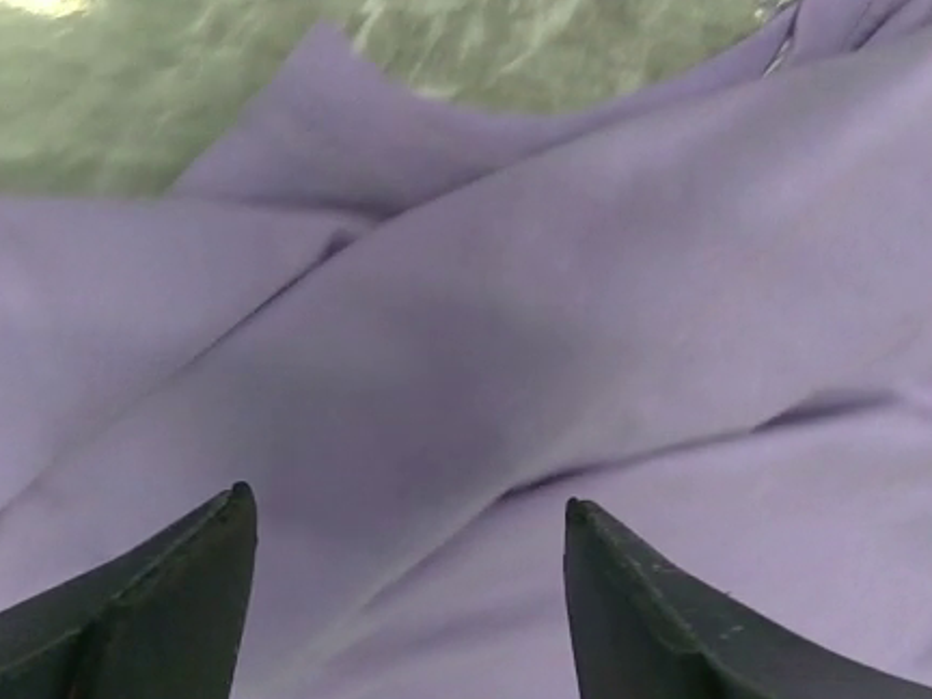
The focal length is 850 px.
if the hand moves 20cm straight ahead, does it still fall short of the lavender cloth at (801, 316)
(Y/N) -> N.
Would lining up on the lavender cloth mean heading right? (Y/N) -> Y.
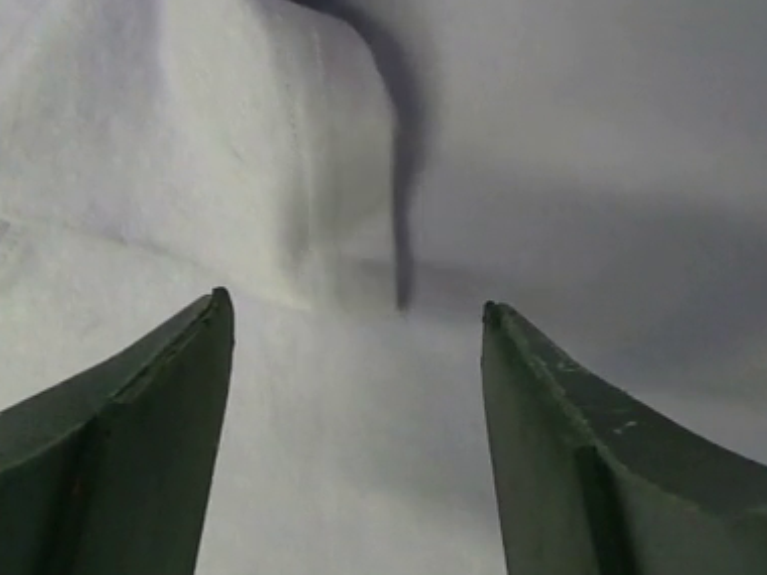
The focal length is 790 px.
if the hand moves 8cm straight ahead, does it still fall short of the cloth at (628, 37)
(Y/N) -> N.
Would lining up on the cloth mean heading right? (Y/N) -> Y.
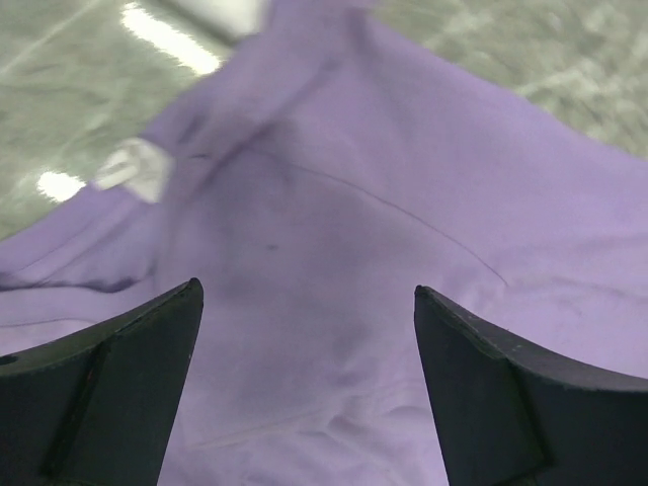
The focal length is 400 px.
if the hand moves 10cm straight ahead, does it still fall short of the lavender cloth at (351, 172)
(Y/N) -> N.
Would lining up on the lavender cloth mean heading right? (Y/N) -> Y.
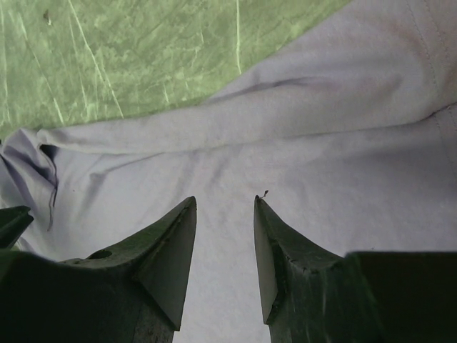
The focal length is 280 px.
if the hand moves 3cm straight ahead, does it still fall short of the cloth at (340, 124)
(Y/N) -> Y.
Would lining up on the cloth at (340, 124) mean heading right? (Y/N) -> Y.
